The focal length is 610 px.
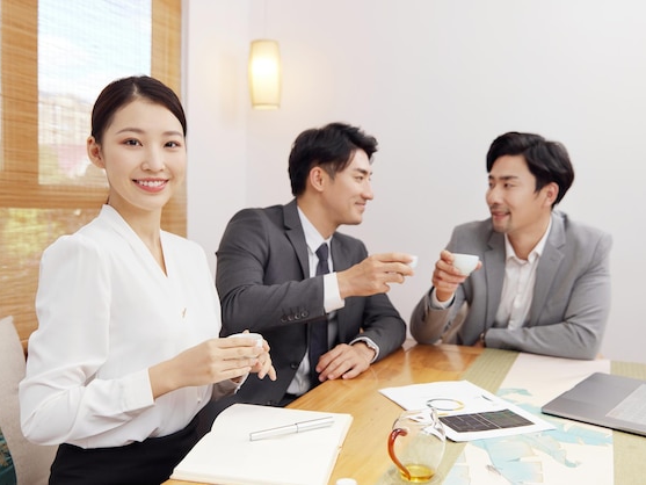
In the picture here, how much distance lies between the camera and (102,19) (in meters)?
2.46

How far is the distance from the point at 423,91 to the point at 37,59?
5.77 feet

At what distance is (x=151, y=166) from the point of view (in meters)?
1.26

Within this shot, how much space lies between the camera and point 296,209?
217 centimetres

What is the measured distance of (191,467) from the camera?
1.01 meters

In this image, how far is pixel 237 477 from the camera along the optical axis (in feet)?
3.20

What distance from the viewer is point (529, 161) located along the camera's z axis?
2.31 meters

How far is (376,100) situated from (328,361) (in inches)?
71.0

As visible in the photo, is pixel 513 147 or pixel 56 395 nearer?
pixel 56 395

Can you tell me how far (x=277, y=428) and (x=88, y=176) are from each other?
162 cm

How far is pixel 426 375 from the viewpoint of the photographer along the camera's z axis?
5.60ft

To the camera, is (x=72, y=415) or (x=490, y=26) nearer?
(x=72, y=415)

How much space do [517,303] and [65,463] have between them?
1.64 m

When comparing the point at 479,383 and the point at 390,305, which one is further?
the point at 390,305

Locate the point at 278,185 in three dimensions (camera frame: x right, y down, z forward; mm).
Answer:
(-244, -318, 3393)

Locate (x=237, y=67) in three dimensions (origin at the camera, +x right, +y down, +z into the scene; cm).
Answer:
(-46, -95, 332)

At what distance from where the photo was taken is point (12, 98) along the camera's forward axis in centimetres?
205

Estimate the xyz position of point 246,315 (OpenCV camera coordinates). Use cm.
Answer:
(-23, 21, 180)

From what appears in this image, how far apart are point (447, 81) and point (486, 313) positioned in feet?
4.26

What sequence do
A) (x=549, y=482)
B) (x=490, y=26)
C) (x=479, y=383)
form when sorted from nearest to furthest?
1. (x=549, y=482)
2. (x=479, y=383)
3. (x=490, y=26)

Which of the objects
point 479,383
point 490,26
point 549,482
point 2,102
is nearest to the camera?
point 549,482

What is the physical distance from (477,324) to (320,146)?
2.82ft

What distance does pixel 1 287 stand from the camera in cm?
201
